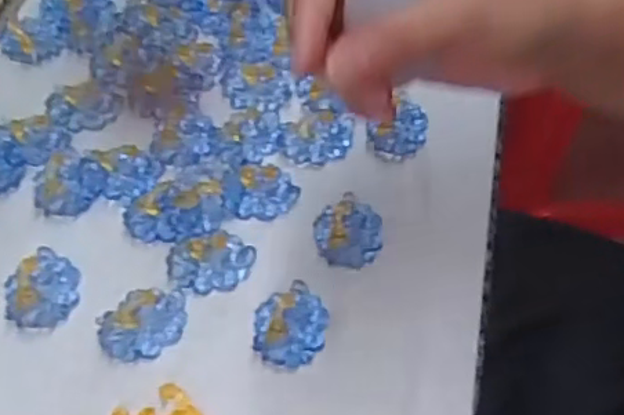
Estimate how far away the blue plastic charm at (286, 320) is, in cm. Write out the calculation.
Edges: (293, 281), (293, 371)
Real size ~ 3.8 cm
Size in pixels = 371 - 281 = 90 px
Focal length ~ 770 px
Depth = focal length * real size / size in pixels = 770 * 3.8 / 90 = 32.5 cm
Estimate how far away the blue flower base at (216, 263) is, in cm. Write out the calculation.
Edges: (166, 259), (255, 259)
Real size ~ 4.0 cm
Size in pixels = 255 - 166 = 89 px
Depth = focal length * real size / size in pixels = 770 * 4.0 / 89 = 34.6 cm
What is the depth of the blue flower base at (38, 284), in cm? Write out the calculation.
Edges: (42, 247), (42, 330)
Real size ~ 3.6 cm
Size in pixels = 330 - 247 = 83 px
Depth = focal length * real size / size in pixels = 770 * 3.6 / 83 = 33.4 cm
